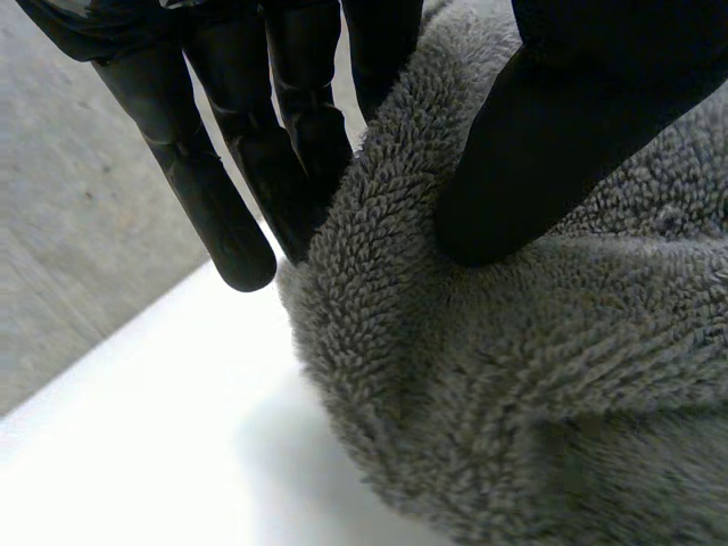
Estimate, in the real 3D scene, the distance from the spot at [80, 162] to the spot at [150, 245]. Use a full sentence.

Going straight from the spot at [80, 162] to the spot at [150, 245] covers 12.6 cm.

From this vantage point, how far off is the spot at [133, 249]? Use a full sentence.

Along the camera's viewing axis, the spot at [133, 249] is 57.2 cm out.

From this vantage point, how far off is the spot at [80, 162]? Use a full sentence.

In this image, the depth of the spot at [80, 162] is roughly 53.5 cm.

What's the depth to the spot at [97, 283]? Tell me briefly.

The depth of the spot at [97, 283] is 54.6 cm.

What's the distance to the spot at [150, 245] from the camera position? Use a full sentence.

The distance between the lens and the spot at [150, 245] is 58.7 cm.

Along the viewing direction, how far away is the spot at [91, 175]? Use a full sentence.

The distance from the camera to the spot at [91, 175] is 54.3 cm.

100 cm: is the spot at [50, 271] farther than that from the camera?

no

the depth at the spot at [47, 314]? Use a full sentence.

As far as I can tell, the spot at [47, 314] is 51.2 cm from the camera.

